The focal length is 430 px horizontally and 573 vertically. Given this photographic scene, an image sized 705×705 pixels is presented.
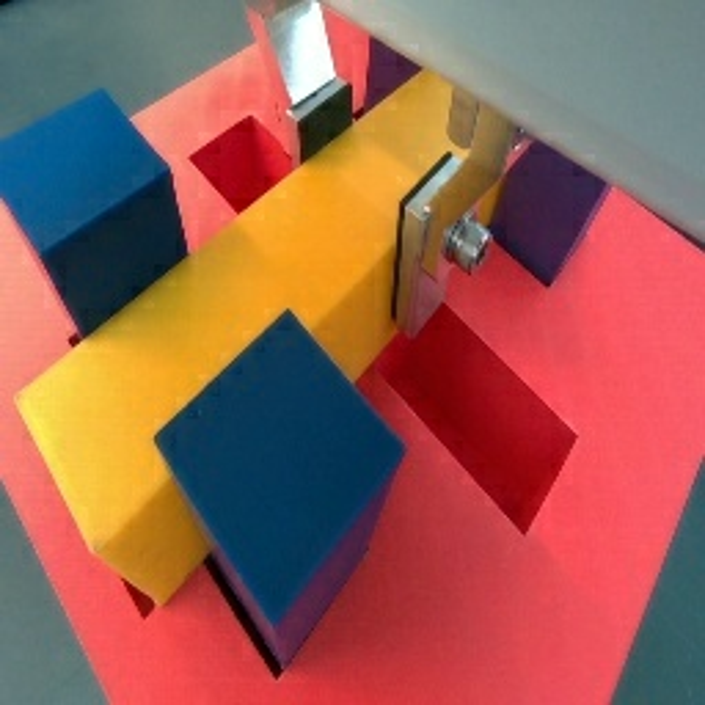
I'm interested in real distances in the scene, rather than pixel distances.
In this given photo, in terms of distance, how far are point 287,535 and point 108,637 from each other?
0.069 metres

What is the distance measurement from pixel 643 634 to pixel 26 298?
0.809 feet

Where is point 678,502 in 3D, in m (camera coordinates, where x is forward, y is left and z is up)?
(0.131, -0.103, -0.035)

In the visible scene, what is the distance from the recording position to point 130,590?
11.2cm

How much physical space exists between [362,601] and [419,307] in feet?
0.208

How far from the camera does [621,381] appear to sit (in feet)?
0.486

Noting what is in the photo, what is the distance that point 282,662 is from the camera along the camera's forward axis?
9.4cm

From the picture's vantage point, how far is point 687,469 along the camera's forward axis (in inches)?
5.36

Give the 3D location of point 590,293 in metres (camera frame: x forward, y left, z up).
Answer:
(0.164, -0.095, 0.017)

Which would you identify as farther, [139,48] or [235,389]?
[139,48]

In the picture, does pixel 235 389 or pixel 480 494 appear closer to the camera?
pixel 235 389

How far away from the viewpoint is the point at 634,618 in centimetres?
11.7

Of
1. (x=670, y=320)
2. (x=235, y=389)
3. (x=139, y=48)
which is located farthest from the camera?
(x=139, y=48)

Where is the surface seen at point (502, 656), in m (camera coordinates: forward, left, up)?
(0.110, -0.041, -0.059)

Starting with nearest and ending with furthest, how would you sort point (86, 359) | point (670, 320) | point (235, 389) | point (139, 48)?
1. point (235, 389)
2. point (86, 359)
3. point (670, 320)
4. point (139, 48)

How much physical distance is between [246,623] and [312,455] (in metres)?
0.070

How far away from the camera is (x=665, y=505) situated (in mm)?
131

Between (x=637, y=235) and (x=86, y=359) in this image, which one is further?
(x=637, y=235)

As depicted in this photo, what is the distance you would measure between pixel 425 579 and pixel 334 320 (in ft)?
0.192

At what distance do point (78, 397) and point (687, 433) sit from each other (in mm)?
179

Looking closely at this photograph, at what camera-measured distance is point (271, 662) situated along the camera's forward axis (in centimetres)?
10.9

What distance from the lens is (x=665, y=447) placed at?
13.9 cm

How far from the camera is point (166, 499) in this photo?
3.46 inches
